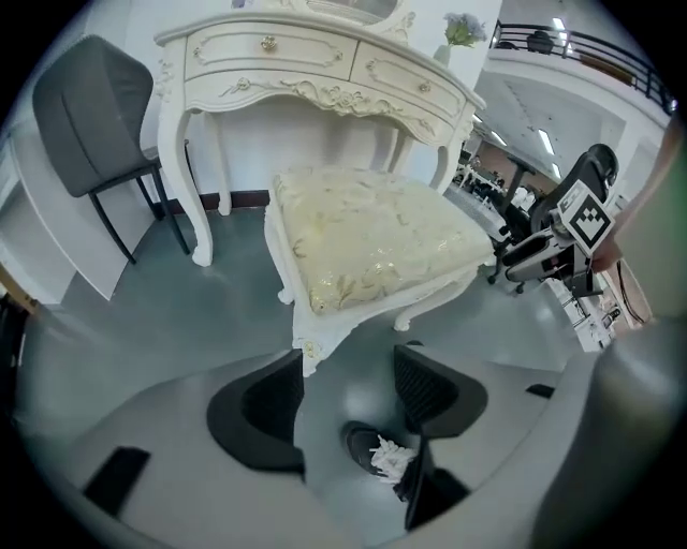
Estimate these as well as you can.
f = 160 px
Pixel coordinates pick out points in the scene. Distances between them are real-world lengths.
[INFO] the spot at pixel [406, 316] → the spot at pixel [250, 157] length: 0.97 meters
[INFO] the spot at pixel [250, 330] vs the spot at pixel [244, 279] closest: the spot at pixel [250, 330]
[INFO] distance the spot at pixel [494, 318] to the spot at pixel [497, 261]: 0.48 meters
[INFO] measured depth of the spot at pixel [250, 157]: 0.62 meters
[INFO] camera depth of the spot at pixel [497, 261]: 0.90 meters
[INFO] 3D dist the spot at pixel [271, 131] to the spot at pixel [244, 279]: 0.67 meters
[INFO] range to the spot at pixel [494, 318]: 0.69 meters
